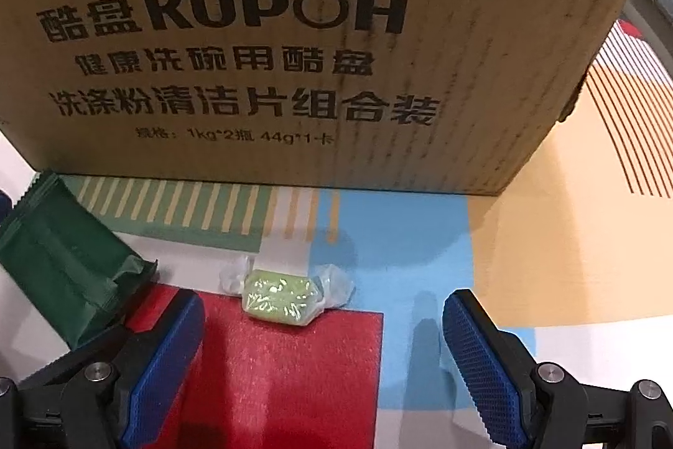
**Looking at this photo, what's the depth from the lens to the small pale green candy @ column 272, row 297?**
About 12.6 centimeters.

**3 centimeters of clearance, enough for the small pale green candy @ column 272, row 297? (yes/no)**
Yes.

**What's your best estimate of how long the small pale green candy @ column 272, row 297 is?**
About 2.7 centimeters.

